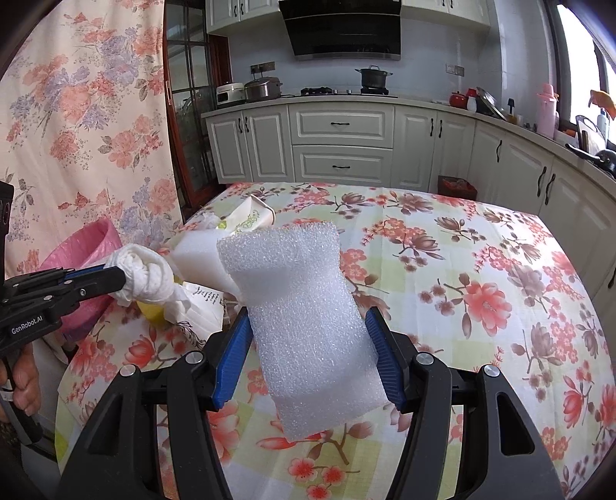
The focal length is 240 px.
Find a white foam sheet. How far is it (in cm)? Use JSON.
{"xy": [317, 355], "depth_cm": 9.6}
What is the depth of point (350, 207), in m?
0.429
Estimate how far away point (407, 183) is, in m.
1.562
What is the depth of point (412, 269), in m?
0.291
